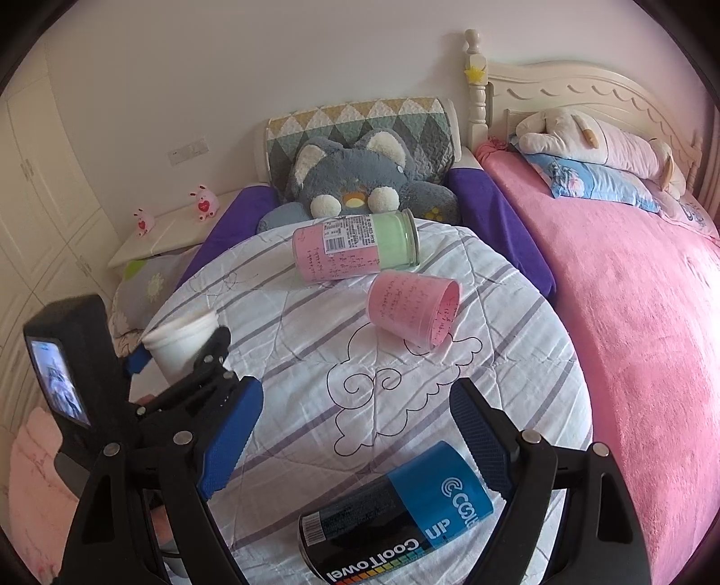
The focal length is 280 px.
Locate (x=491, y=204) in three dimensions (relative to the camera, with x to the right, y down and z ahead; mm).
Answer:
(359, -273, 634)

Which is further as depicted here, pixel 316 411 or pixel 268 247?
pixel 268 247

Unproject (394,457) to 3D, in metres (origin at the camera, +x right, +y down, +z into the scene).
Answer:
(0.031, 0.116, 0.193)

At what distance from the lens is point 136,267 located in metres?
1.002

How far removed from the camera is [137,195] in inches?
47.61

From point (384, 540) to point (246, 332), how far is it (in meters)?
0.254

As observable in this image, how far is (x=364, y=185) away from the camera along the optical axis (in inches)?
31.01

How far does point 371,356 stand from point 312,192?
0.719m

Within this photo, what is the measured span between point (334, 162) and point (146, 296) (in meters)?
0.911

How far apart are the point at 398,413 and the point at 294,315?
0.511 feet

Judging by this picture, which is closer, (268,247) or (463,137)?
(268,247)

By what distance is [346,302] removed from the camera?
0.995 ft

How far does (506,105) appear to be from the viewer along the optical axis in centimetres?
75.3

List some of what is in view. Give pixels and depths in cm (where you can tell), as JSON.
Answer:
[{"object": "pink blanket", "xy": [630, 315]}, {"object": "grey plush toy", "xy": [355, 180], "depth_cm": 78.6}, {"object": "pink cup", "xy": [411, 312], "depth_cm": 22.5}]

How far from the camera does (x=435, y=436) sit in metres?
0.198

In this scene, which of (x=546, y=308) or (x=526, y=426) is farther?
(x=546, y=308)

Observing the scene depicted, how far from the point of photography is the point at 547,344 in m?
0.227

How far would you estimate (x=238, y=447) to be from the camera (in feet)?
0.277
